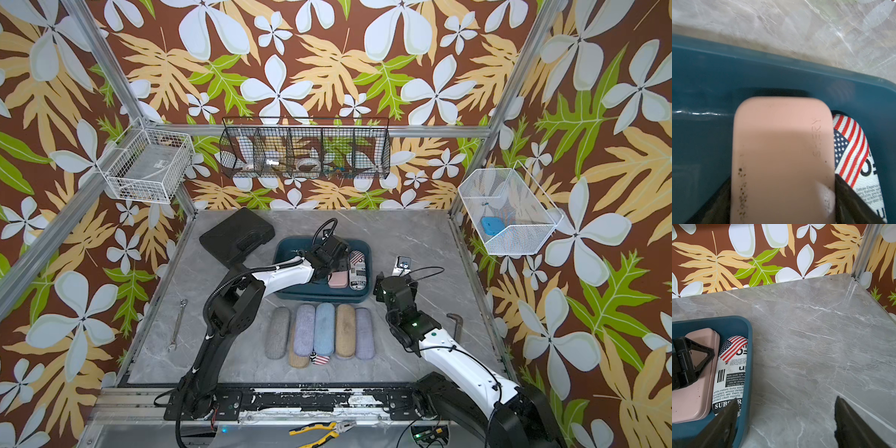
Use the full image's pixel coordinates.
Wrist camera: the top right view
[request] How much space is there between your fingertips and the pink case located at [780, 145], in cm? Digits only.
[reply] 3.5
